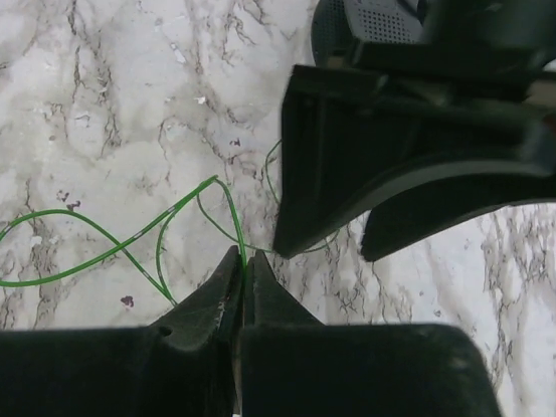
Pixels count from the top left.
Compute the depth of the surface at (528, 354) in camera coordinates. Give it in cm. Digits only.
40.3

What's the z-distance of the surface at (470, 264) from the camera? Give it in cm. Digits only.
39.8

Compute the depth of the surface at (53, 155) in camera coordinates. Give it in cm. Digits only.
28.5

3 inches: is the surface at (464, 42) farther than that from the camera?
yes

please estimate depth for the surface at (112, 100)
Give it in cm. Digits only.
30.6

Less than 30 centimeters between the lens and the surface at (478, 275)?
no

